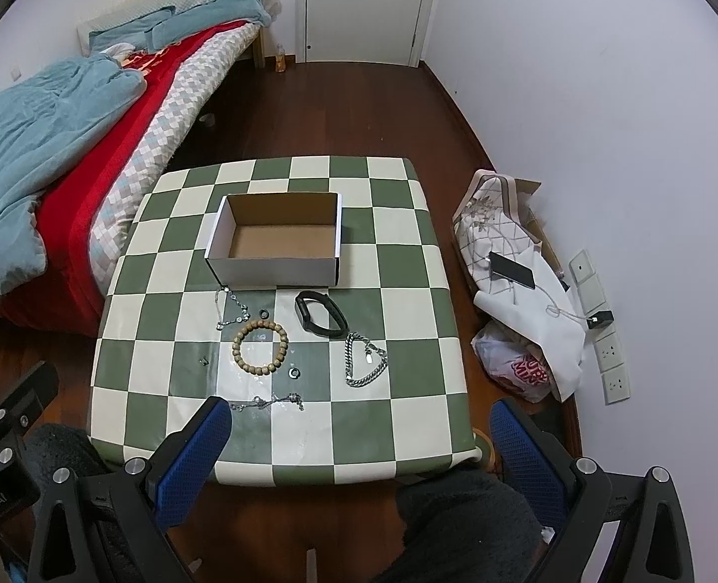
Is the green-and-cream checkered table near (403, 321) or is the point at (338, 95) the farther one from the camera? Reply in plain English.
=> The farther one is the point at (338, 95).
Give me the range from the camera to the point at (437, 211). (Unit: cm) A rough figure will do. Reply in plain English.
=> The camera is 117 centimetres from the point at (437, 211).
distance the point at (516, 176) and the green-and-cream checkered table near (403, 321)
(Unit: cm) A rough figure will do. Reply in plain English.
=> My estimate is 99 centimetres.
